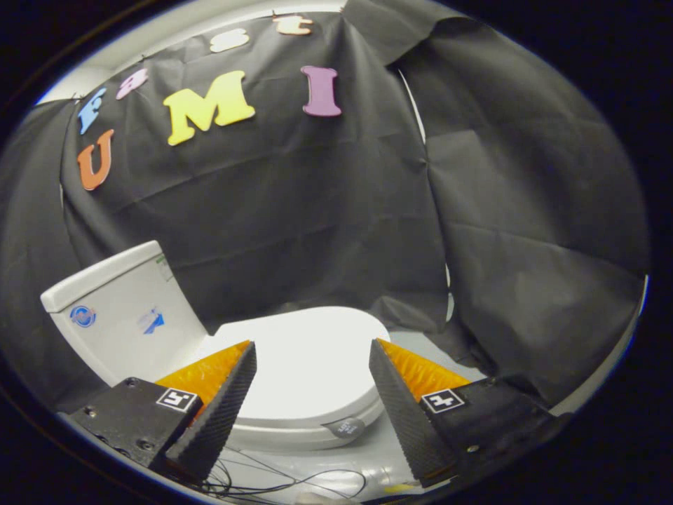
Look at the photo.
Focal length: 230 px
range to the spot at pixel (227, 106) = 52.6 cm.
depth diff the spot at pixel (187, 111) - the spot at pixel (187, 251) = -25.1 cm.
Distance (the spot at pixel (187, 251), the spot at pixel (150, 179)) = 35.9 cm.
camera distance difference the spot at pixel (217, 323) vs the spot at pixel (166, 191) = 27.4 cm.
